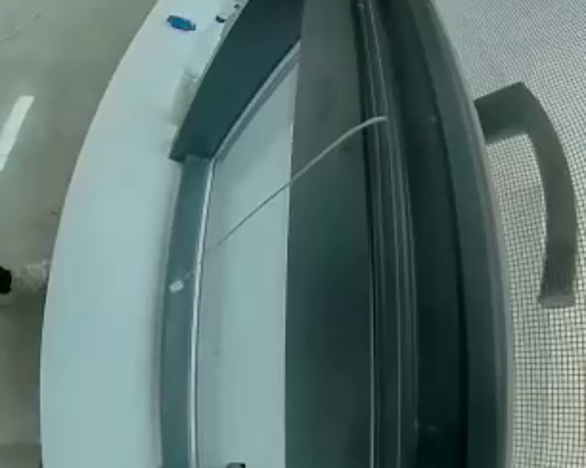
Query: the camera and the bar located at (336, 315) more than 30 centimetres apart?
Options: Yes | No
Result: No
Query: I'm checking: pixel (190, 83) further than 210 centimetres from the camera?
Options: No | Yes
Result: No
Query: Pixel (58, 321) is further than pixel (269, 378) by how much?
Options: 20.2 centimetres | 69.3 centimetres | 10.9 centimetres | 37.4 centimetres
Result: 20.2 centimetres
Query: how far away is pixel (311, 280) from the camera in this shot
Options: 7.0 centimetres | 14.4 centimetres
Result: 14.4 centimetres
Query: Depth estimate for pixel (175, 371), please.
Options: 24.7 centimetres | 62.5 centimetres | 39.3 centimetres | 15.6 centimetres
Result: 62.5 centimetres
Query: Check whether the distance from the camera to pixel (163, 369) is below 30 centimetres.
Options: Yes | No
Result: No
